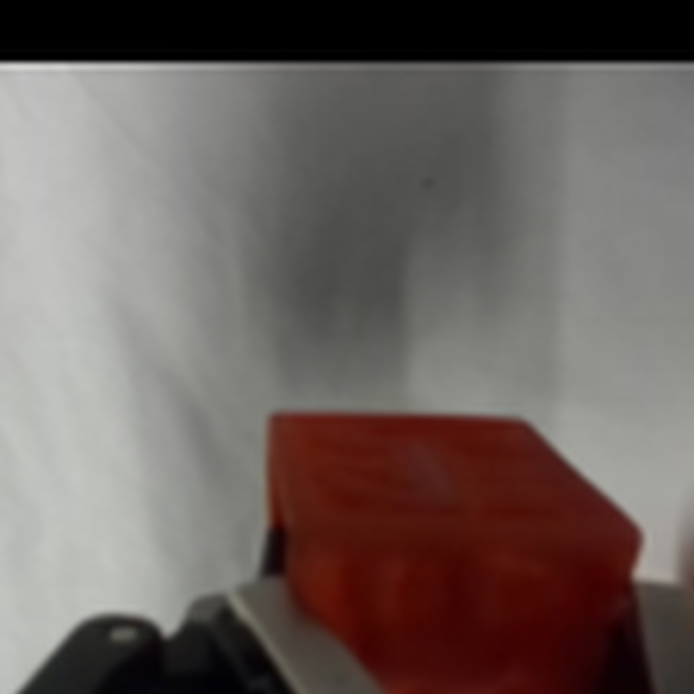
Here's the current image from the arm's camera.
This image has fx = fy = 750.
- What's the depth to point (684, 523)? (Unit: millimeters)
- 307 mm
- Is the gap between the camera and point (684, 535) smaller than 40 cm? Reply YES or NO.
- YES
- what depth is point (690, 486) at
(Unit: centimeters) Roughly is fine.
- 30 cm
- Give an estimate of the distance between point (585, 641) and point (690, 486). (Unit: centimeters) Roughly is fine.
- 22 cm
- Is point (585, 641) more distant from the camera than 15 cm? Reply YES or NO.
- NO
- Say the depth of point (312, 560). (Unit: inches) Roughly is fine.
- 4 in
